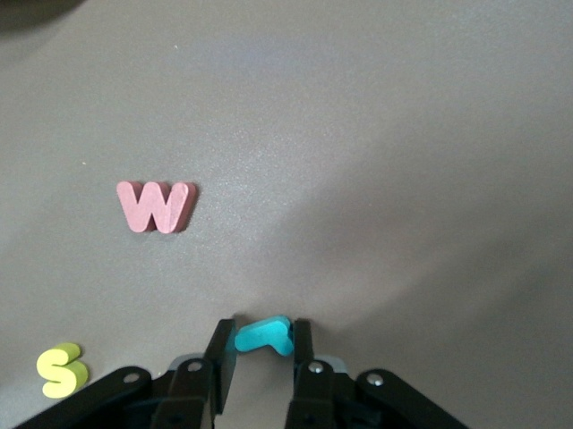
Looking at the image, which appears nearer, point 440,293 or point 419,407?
point 419,407

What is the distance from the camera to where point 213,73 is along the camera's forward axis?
0.162 m

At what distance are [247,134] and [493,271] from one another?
4.86 inches

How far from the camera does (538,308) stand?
143 mm

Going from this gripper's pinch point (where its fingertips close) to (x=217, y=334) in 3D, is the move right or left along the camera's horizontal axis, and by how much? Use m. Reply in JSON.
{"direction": "left", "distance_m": 0.019}

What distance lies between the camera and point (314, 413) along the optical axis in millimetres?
89

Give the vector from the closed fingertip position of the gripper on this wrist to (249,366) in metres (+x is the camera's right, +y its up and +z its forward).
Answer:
(-0.008, -0.013, 0.001)

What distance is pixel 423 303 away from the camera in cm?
15.1

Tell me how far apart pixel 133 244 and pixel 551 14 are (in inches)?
8.22

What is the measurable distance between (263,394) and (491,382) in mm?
101

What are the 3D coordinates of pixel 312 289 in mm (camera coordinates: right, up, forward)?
(11, -34, 159)

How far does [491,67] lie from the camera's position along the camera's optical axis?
143mm

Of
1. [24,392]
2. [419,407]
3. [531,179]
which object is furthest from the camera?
[24,392]

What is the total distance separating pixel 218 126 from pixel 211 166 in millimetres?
19

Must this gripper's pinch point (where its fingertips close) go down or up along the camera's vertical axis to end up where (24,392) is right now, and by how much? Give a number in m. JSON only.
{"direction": "down", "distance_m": 0.036}

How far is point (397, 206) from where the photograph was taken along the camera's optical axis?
15.1cm

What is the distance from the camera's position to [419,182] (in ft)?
0.490

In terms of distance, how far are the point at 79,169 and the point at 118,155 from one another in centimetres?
2.3

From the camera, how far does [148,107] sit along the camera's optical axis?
16.8 cm

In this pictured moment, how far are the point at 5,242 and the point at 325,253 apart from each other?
17.0 cm

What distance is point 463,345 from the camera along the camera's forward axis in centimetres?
14.9

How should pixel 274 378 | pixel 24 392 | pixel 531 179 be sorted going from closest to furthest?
pixel 531 179 → pixel 274 378 → pixel 24 392

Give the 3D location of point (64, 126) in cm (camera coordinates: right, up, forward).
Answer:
(-11.5, 4.6, 17.6)

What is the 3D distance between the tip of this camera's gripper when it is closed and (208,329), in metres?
0.029

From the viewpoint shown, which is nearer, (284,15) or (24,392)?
(284,15)

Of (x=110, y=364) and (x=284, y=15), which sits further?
(x=110, y=364)

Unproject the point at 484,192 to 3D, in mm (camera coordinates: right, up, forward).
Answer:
(83, 10, 145)
